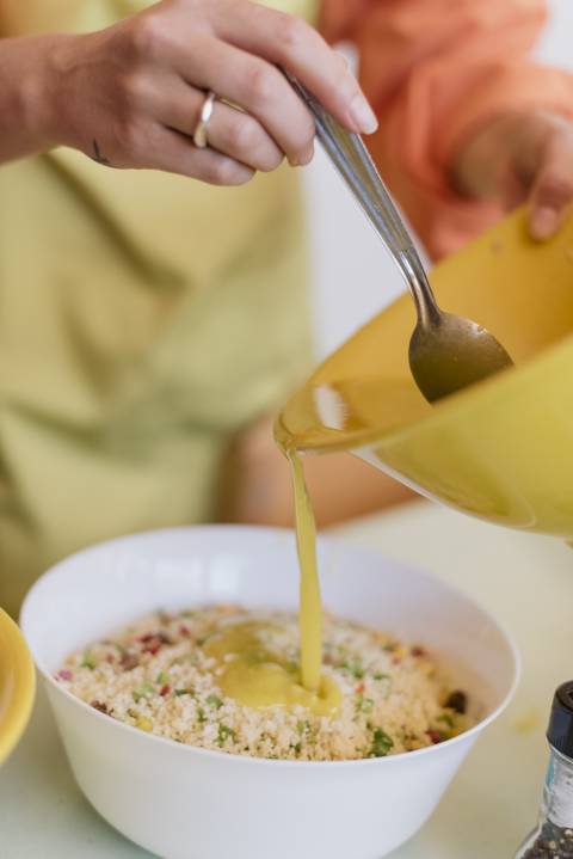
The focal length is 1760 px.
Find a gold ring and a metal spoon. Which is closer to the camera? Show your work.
Gold ring: pixel (204, 121), depth ≈ 61.9 cm
Metal spoon: pixel (435, 327), depth ≈ 70.9 cm
Depths: 61.9 < 70.9
Answer: gold ring
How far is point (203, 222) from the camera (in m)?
0.952
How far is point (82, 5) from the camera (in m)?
0.864
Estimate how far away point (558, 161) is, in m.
0.829
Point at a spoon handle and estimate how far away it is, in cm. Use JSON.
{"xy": [371, 200], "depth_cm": 65.7}
